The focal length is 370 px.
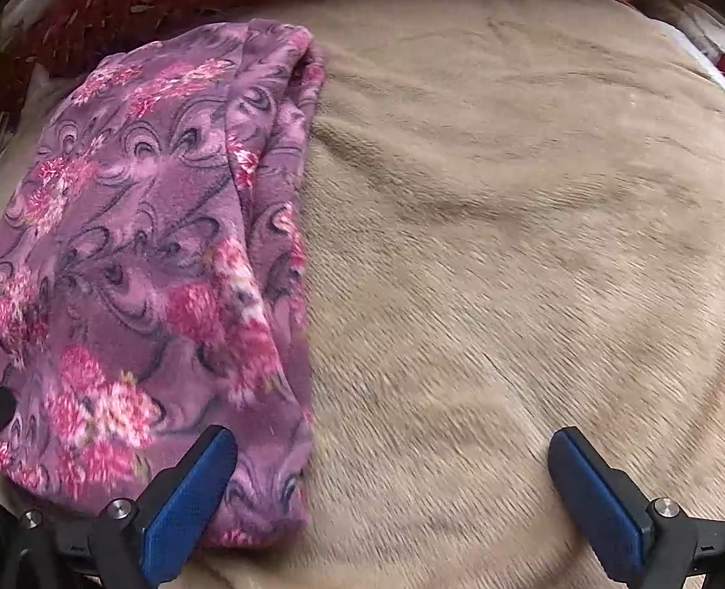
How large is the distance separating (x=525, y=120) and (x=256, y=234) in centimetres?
14.5

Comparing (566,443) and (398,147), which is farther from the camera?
(398,147)

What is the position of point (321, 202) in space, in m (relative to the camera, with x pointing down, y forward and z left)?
(-0.042, 0.168, 0.019)

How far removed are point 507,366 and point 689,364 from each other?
0.258ft

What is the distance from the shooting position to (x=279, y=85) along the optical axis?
0.564 ft

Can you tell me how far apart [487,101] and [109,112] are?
0.223 m

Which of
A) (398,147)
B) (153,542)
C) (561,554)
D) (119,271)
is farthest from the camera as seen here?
(398,147)

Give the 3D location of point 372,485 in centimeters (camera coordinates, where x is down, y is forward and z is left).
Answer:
(6.4, 11.4, -0.3)

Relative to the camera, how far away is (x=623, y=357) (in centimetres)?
11.2

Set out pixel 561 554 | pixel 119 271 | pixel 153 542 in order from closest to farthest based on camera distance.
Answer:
pixel 153 542 → pixel 561 554 → pixel 119 271

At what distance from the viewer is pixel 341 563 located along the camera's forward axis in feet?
0.336

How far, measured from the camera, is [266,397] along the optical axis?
0.111 meters

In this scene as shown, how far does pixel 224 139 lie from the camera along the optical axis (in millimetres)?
151

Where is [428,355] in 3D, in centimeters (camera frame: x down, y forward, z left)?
(2.2, 12.9, -2.3)

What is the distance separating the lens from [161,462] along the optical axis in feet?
0.335

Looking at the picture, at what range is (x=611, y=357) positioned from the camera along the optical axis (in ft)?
0.371

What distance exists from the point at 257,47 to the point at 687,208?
25.2 centimetres

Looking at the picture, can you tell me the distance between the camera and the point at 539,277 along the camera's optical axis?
0.132 metres

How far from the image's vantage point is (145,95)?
0.559ft

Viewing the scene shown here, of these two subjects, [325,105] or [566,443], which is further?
[325,105]

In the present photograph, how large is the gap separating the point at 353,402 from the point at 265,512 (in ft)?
0.164

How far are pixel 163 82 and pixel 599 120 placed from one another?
25.2cm
